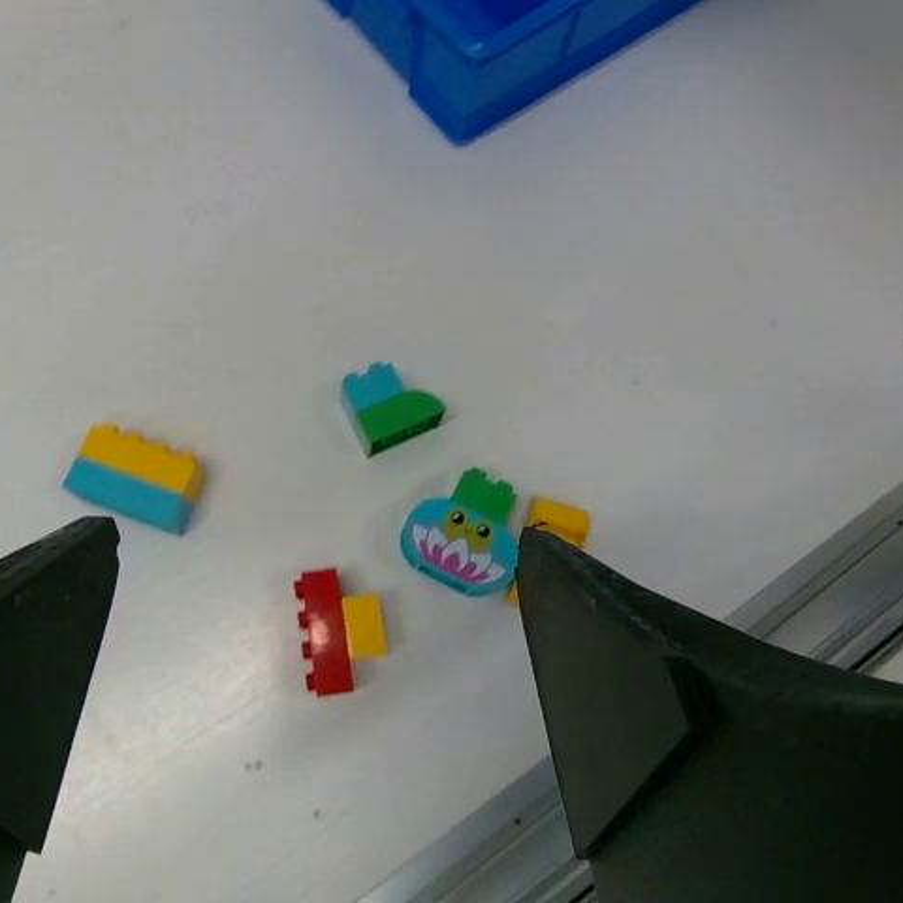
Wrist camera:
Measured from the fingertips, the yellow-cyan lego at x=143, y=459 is twenty-seven centimetres away.
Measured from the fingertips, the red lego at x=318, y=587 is twenty-four centimetres away.
